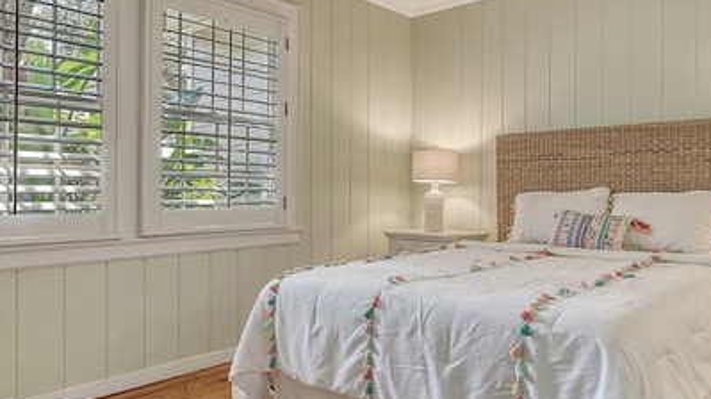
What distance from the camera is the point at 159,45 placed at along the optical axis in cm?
318

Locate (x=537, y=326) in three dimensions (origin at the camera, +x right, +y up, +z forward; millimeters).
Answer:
(513, -358, 1515)

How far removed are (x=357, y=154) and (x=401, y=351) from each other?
262cm

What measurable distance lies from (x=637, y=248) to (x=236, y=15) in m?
2.74

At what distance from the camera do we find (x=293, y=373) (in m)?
2.23

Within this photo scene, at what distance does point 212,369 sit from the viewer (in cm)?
345

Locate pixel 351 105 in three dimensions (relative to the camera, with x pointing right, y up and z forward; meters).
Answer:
(-0.01, 0.71, 4.26)

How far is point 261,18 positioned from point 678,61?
2.62m

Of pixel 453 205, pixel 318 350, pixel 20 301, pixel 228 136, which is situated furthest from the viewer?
pixel 453 205

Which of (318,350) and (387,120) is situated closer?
(318,350)

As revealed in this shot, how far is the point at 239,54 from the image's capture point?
3.54m

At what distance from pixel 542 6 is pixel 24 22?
3.10 meters

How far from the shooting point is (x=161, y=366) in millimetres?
3276

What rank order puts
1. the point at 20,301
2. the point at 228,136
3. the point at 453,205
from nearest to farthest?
the point at 20,301
the point at 228,136
the point at 453,205

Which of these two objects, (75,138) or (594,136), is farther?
(594,136)

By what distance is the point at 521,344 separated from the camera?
151 centimetres

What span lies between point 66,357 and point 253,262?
1.13 m

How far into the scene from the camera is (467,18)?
14.1 feet

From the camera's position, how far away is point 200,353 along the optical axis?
11.4 ft

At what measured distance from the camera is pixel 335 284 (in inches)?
84.4

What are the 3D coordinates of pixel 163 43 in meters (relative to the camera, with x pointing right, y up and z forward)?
(-1.04, 0.86, 3.20)

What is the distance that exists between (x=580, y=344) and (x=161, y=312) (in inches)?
98.7

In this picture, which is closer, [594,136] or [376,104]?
[594,136]
